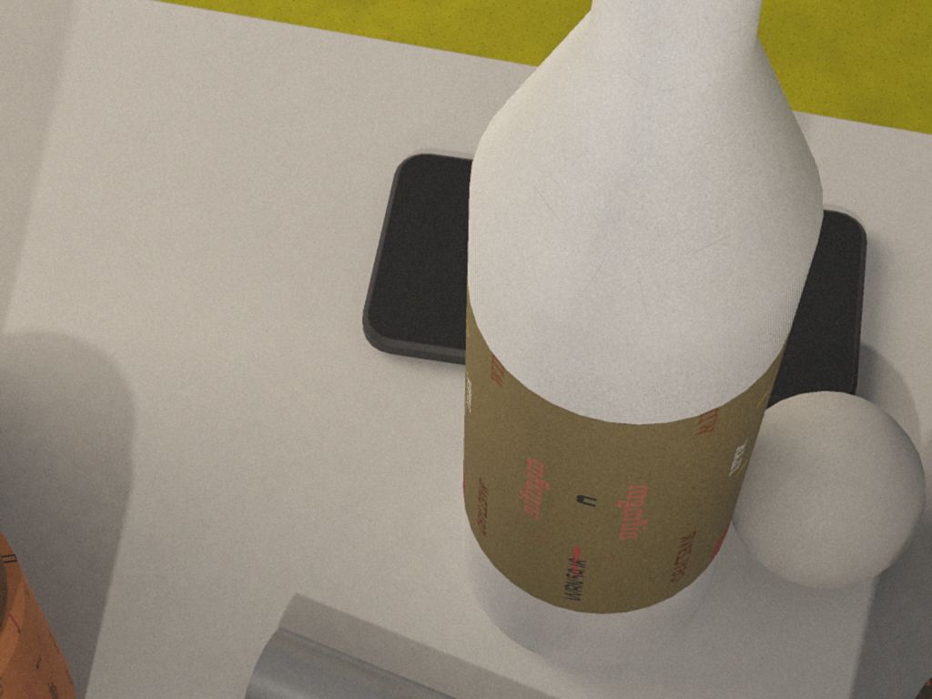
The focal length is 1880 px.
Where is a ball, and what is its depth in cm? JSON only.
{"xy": [830, 491], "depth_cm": 51.5}
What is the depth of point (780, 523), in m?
0.52
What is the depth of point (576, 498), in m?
0.45
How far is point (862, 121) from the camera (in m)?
1.54
